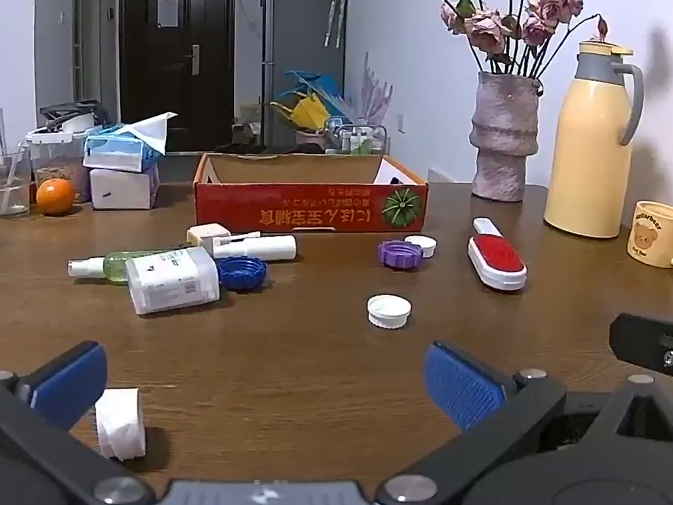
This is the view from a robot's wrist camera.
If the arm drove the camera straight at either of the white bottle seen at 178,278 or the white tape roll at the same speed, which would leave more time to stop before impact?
the white bottle
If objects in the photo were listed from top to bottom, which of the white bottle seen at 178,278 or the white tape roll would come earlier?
the white bottle
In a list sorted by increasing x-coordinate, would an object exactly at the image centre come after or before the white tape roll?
after
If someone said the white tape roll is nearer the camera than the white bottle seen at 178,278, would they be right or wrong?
right
